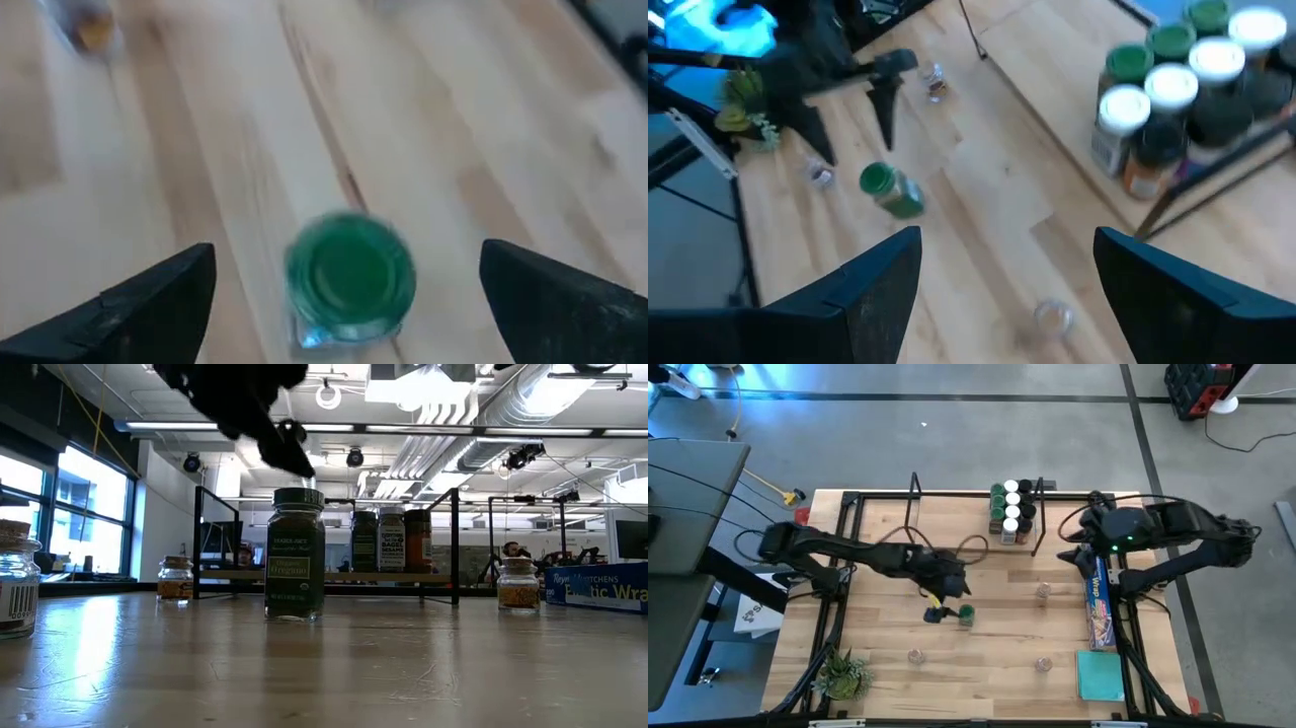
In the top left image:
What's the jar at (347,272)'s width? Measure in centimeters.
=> 4.4 centimeters
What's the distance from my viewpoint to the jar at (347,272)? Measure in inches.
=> That's 5.8 inches.
